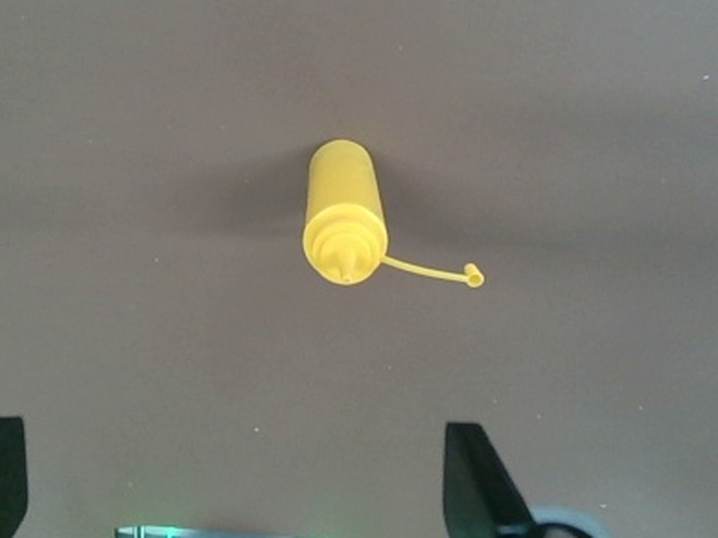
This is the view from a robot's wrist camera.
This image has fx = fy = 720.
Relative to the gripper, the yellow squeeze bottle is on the right.
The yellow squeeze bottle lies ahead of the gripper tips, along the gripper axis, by twenty-three centimetres.
